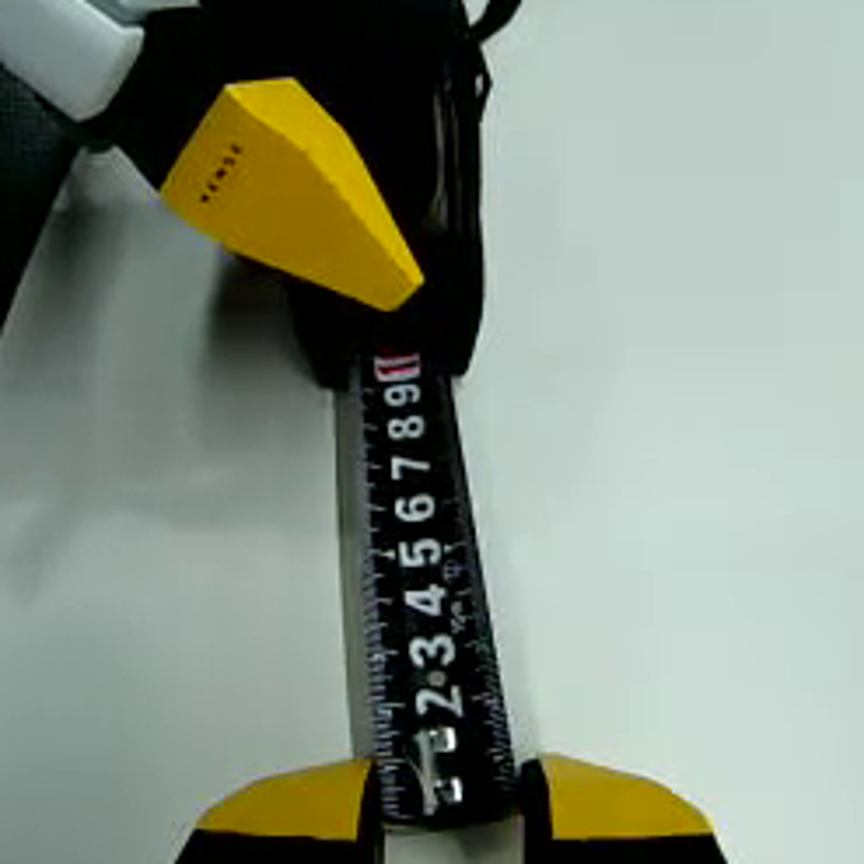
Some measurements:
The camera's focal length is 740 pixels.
distance from camera to the black tape measure, in centimeters? A rough figure will do. Number only.
12

Am I right that the black tape measure is wider than 1 cm? (yes/no)
yes

